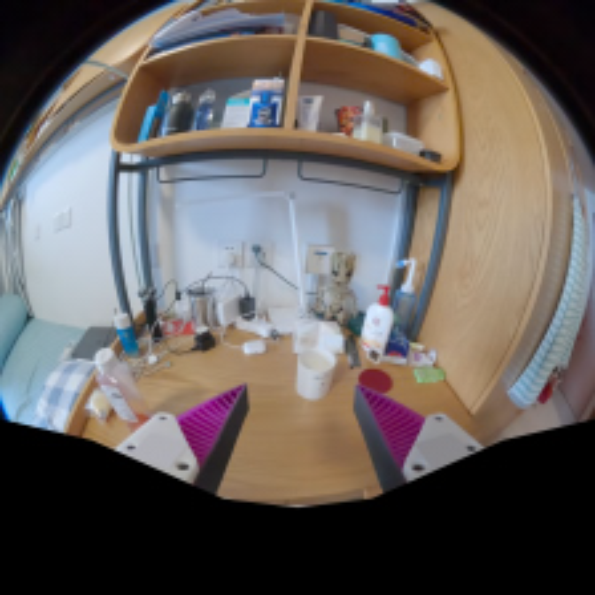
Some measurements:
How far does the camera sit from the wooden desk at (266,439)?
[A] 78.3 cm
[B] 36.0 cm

B

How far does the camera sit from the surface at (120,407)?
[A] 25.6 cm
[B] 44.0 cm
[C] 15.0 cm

A

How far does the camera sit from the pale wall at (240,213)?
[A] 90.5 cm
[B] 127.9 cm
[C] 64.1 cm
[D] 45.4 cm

C

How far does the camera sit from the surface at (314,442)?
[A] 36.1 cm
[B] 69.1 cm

A

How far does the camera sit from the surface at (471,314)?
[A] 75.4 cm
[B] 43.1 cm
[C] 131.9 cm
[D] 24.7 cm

B

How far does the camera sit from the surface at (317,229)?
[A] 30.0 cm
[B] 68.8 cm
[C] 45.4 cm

B

